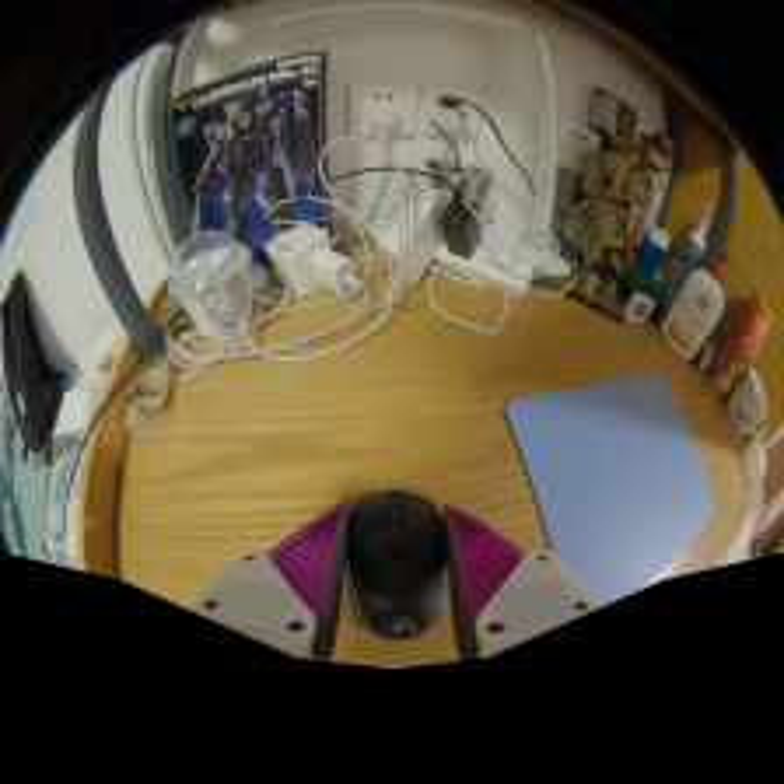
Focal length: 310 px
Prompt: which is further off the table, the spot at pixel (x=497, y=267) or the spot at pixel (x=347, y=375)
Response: spot at pixel (x=497, y=267)

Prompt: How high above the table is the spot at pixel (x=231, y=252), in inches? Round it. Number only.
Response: 3

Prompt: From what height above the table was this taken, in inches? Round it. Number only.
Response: 9

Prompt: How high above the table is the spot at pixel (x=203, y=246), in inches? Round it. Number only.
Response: 4

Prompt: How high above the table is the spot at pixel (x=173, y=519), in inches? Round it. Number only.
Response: 0

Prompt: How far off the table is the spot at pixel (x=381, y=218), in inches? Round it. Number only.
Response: 1

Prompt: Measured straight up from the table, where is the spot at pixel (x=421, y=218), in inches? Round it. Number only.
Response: 3

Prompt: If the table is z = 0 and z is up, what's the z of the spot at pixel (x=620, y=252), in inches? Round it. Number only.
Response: 3

